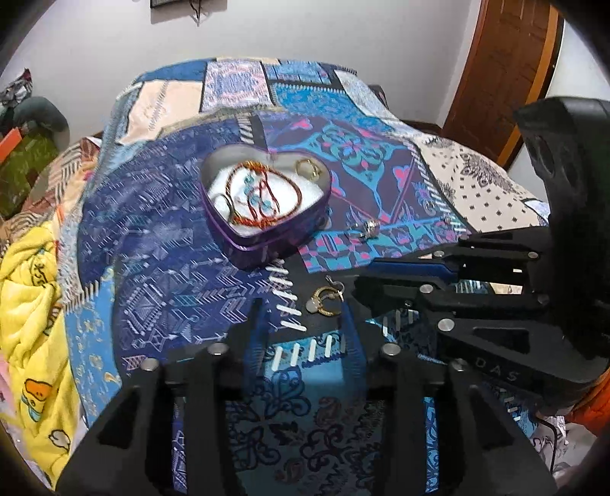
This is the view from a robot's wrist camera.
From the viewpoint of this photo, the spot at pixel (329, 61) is 115.1 cm away.
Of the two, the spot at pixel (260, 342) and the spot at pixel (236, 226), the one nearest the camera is the spot at pixel (260, 342).
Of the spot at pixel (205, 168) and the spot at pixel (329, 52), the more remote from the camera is the spot at pixel (329, 52).
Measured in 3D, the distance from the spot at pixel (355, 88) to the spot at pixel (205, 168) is 65.5 cm.
